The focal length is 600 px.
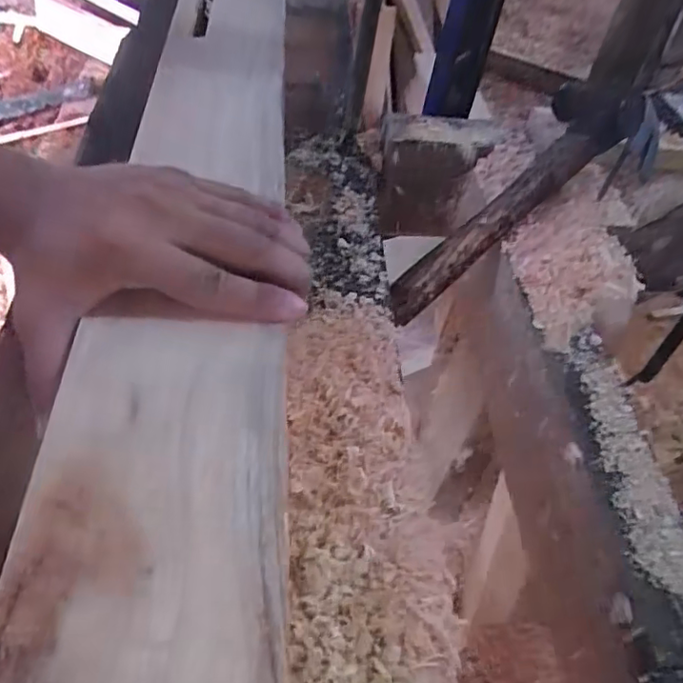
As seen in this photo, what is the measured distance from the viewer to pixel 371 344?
1.183 ft

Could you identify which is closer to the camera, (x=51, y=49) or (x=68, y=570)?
(x=68, y=570)

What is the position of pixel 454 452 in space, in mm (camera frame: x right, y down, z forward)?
(128, 126, 674)

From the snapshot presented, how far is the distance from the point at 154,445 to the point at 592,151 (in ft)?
1.165

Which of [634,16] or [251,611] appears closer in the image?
[251,611]

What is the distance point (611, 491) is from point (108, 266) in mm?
276

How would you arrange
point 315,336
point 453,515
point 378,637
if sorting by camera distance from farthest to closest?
1. point 453,515
2. point 315,336
3. point 378,637

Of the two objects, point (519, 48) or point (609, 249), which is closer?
point (609, 249)

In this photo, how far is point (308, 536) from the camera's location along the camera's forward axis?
0.912 feet

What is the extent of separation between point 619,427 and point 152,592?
264 mm

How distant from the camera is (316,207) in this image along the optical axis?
1.453 feet

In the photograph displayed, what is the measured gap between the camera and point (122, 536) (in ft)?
0.699

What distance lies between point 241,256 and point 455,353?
16.48 inches

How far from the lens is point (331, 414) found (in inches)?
12.67

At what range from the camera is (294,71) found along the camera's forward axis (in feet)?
1.789

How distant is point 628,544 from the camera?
0.968 feet

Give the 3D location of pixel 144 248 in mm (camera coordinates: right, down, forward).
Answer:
(-88, -42, 269)

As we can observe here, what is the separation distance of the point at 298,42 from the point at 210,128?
22.6cm

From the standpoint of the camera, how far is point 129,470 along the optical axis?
0.751ft

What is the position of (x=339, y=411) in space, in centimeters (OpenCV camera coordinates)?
(-0.1, 3.8, 32.3)

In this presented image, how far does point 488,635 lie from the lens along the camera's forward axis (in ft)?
2.126

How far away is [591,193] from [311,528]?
12.29 inches

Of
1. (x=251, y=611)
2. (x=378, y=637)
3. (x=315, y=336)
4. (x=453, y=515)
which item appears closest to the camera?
(x=251, y=611)
